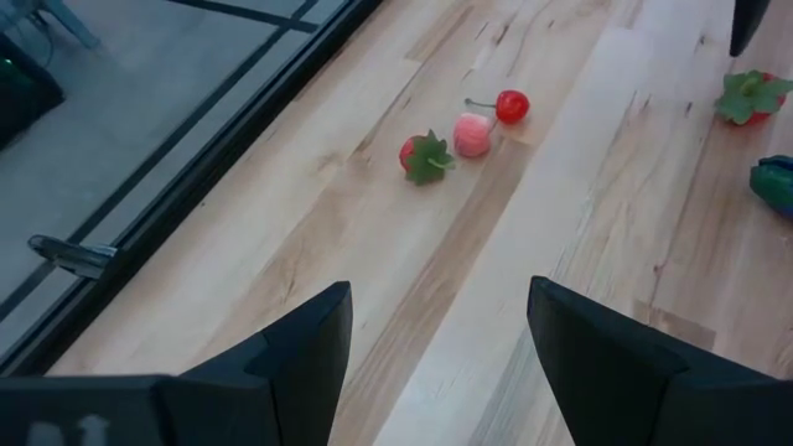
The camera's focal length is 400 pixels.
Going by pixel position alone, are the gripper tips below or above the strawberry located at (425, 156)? below
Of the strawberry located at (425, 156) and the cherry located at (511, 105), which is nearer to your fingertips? the strawberry
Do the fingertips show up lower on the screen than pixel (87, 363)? no
